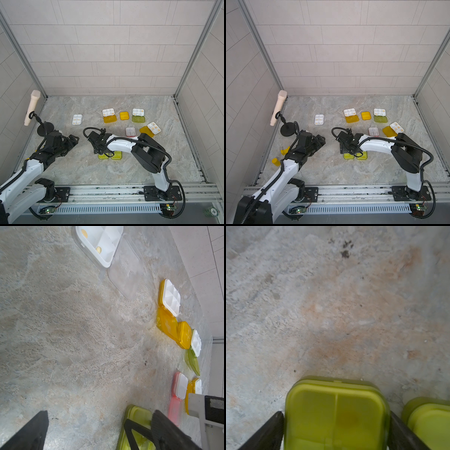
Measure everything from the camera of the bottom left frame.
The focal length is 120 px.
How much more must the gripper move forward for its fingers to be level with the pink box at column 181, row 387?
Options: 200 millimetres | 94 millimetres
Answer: 200 millimetres
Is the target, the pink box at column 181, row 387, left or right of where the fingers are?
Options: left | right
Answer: right
